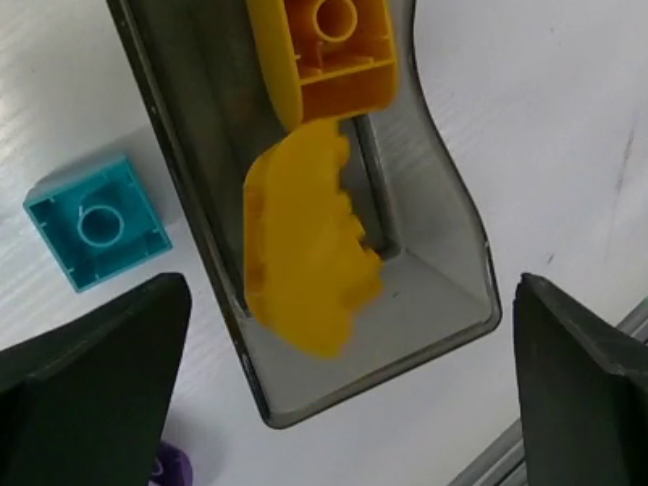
If you spun the picture half a turn, which of the loose teal brick @ (97, 220) or the orange-yellow brick @ (319, 13) would sit higher in the frame?
1. the loose teal brick
2. the orange-yellow brick
1
Which direction, right or left in the image, do you nudge the loose teal brick @ (97, 220) to move it nearer the orange-yellow brick @ (319, 13)?
1. left
2. right
2
Shifting the loose teal brick @ (97, 220) which way, left or right in the camera view, would widen the horizontal gap between it and the orange-yellow brick @ (319, 13)?
1. right
2. left
2
